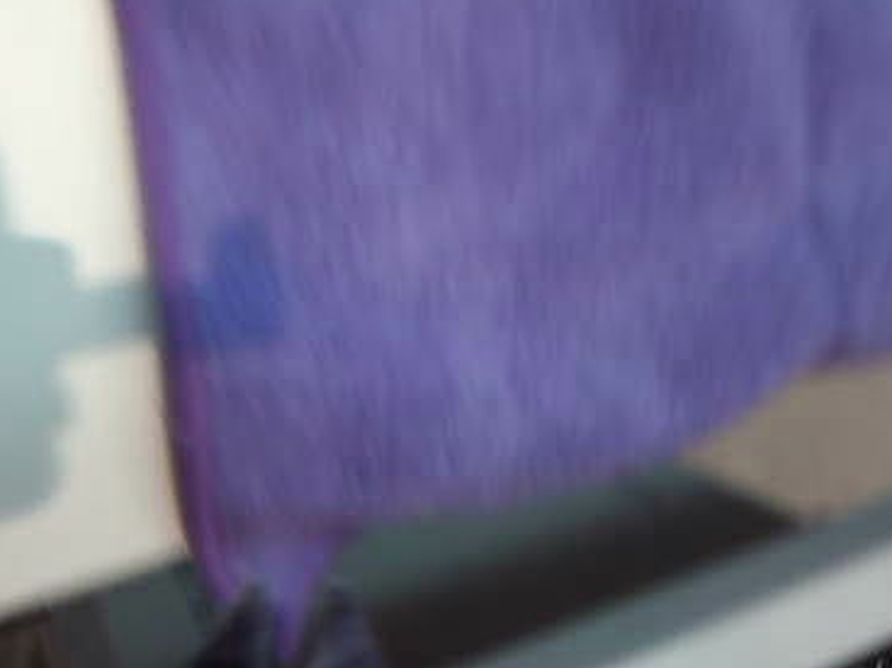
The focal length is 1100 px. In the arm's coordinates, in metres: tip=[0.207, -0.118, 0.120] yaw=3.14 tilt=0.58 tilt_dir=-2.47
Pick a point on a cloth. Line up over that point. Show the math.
Cloth: pixel (625, 15)
Where the gripper would land: (73, 331)
Offset right in the picture ≈ 0.108 m
Offset up in the picture ≈ 0.054 m
Picture right, in the arm's axes = (cos(yaw), sin(yaw)) = (cos(3.14), sin(3.14)) = (-1.000, 0.002)
Picture up, in the arm's axes = (-sin(yaw), cos(yaw)) = (-0.002, -1.000)
Move = offset right × picture right + offset up × picture up = 0.108 × (-1.000, 0.002) + 0.054 × (-0.002, -1.000) = (-0.108, -0.054) m
Goal = tip + move = (0.207, -0.118) + (-0.108, -0.054) = (0.099, -0.172) m
Distance to move = √((-0.108)² + (-0.054)²) = 0.121 m
Lined up before the move (within 0.02 m)? 0.121 ≥ 0.02, so no
